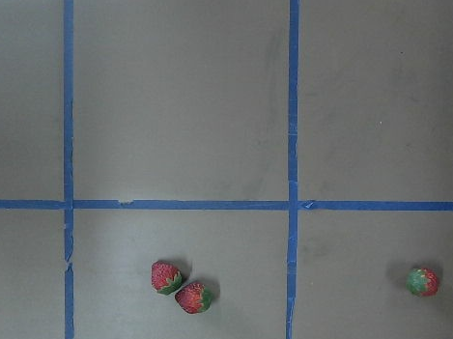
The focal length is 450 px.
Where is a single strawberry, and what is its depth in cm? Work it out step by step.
Pixel: (422, 281)
Edges: (406, 282), (438, 282)
Size in the image = 438 - 406 = 32 px
Real size ≈ 3.3 cm
Depth = focal length × real size / size in the image = 450 × 3.3 / 32 = 46.4 cm
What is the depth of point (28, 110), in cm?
48.3
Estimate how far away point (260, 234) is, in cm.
48.8
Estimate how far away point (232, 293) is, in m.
0.49
